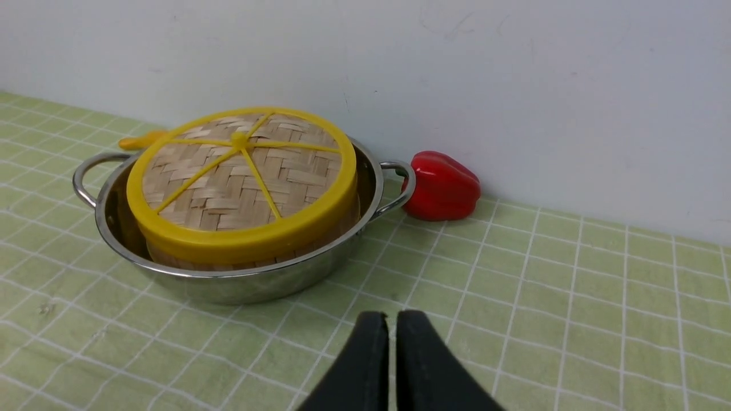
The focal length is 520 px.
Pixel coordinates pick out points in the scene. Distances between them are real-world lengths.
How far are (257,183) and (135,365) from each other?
0.603 feet

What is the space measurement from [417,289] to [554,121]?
9.21 inches

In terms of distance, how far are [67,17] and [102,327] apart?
1.576ft

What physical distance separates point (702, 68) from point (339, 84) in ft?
1.23

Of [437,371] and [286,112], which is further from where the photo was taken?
[286,112]

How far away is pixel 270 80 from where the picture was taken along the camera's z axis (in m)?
0.66

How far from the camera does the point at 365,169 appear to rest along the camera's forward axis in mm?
558

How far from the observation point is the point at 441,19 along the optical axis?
0.54m

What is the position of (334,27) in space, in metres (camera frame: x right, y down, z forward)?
(-0.047, -0.211, 0.583)

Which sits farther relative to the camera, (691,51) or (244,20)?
(244,20)

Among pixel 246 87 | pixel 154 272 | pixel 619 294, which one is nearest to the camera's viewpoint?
pixel 154 272

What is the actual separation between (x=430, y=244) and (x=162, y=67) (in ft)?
1.45

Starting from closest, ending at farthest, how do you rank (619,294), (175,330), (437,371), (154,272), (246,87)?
1. (437,371)
2. (154,272)
3. (175,330)
4. (619,294)
5. (246,87)

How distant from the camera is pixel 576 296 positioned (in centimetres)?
50.3

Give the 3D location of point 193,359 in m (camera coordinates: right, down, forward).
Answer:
(-0.154, 0.122, 0.438)

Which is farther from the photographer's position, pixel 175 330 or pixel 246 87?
pixel 246 87

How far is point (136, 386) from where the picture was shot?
16.35 inches

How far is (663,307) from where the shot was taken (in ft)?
1.61

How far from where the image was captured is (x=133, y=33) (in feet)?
2.26

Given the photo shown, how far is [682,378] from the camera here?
428 millimetres

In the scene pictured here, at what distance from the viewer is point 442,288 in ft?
1.67

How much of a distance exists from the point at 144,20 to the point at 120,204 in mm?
288

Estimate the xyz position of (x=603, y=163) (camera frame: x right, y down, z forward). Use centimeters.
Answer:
(24.6, -5.6, 56.3)
